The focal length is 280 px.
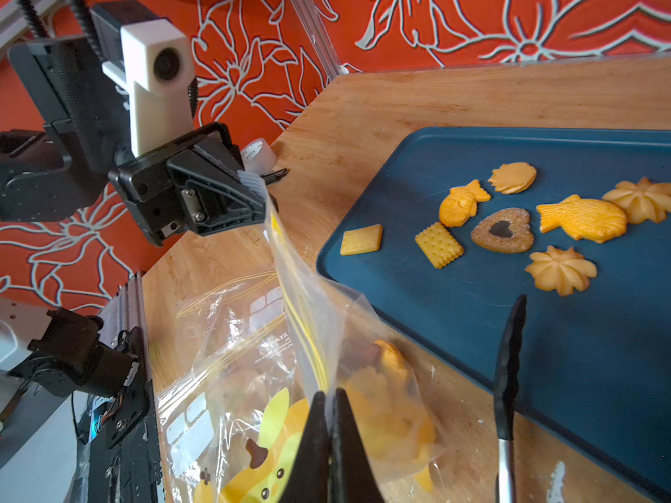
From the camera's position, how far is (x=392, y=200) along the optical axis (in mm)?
391

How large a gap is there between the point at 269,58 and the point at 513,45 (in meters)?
0.533

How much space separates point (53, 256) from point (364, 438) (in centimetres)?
74.5

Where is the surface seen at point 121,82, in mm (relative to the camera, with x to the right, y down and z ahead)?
(-142, -105, 182)

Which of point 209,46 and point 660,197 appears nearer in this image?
point 660,197

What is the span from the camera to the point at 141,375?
449 mm

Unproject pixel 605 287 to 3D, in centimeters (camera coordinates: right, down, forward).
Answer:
(21.1, 2.6, 22.5)

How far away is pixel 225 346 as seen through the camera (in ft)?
1.219

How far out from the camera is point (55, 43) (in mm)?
182

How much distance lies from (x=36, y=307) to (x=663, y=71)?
78.4cm

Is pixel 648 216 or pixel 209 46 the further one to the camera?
pixel 209 46

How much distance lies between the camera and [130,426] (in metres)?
0.398

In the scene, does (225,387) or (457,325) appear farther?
(225,387)

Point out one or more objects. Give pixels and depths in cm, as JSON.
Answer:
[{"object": "brown heart", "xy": [503, 230], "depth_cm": 28.0}]

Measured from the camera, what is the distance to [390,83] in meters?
0.592

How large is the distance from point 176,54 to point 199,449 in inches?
13.03

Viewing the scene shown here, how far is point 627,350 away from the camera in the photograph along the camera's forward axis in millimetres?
200

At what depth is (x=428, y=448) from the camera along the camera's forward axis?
0.217m
